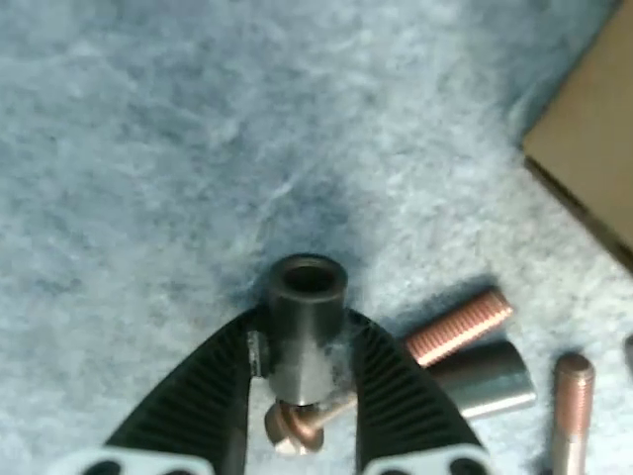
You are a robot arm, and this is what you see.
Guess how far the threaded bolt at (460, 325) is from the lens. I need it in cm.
About 11.0 centimeters.
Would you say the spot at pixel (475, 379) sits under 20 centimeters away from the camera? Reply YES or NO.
YES.
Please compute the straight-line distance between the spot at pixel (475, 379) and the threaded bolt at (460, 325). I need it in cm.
About 1.5 centimeters.
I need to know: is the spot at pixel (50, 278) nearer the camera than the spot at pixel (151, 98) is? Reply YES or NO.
NO.
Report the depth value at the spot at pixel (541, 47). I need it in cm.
About 7.6 centimeters.
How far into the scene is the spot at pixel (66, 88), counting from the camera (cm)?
About 7.7 centimeters.
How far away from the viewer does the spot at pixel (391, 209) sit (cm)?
About 9.4 centimeters.
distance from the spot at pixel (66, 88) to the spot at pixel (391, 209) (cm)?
About 6.4 centimeters.
